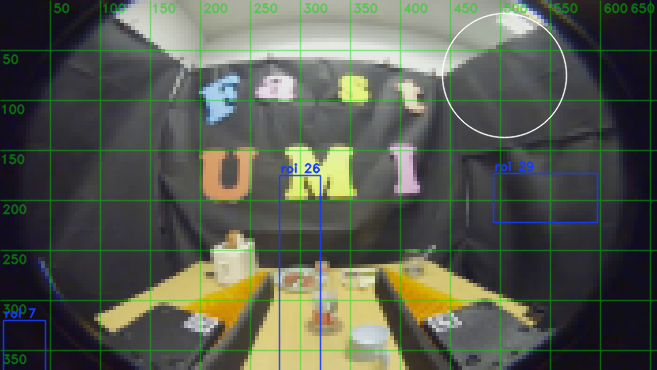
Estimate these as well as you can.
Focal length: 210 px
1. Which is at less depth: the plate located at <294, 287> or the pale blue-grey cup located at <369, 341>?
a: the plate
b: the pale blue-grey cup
b
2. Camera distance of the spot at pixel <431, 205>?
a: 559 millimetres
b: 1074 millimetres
b
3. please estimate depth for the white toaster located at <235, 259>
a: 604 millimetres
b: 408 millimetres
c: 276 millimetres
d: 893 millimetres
a
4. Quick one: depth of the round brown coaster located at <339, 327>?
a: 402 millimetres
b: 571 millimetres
a
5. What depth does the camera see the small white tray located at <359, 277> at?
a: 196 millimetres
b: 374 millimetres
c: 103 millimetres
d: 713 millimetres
d
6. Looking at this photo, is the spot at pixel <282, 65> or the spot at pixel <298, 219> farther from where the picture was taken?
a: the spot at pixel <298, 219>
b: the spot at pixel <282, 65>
b
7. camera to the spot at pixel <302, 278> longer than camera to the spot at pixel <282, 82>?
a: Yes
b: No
b
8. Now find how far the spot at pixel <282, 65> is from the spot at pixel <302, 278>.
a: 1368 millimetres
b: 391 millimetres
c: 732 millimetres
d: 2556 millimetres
a
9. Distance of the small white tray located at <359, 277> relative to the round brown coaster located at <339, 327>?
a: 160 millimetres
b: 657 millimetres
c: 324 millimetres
c
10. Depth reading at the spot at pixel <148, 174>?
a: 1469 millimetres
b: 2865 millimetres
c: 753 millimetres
c
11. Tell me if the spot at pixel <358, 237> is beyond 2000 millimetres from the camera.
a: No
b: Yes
a
